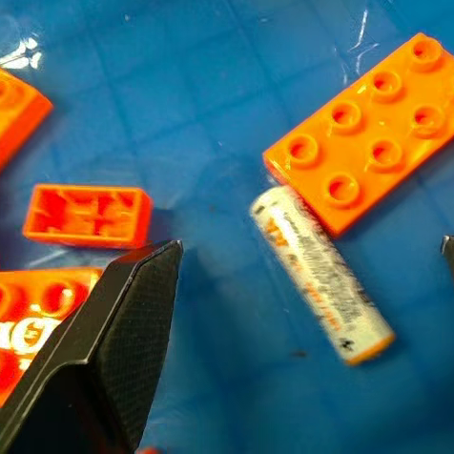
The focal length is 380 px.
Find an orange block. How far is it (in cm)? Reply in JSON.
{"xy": [382, 130], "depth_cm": 10.8}
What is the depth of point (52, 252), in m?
0.114
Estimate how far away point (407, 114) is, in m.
0.109
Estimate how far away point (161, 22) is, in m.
0.141
